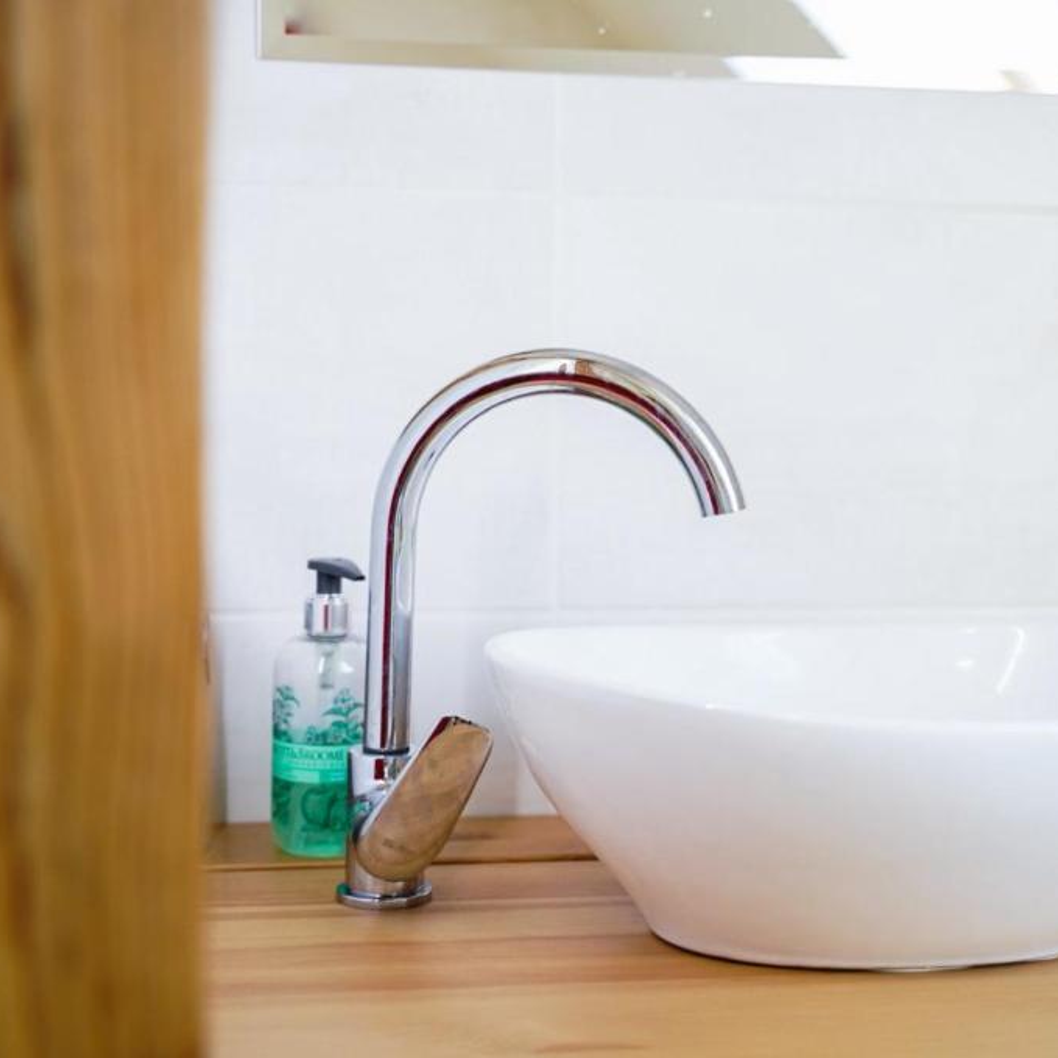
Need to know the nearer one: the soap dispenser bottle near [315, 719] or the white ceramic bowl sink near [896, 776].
white ceramic bowl sink
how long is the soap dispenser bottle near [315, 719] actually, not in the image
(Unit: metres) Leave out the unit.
0.2
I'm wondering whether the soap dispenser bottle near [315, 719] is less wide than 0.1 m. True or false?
True.
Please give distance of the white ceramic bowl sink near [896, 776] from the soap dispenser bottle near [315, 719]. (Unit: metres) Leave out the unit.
0.4
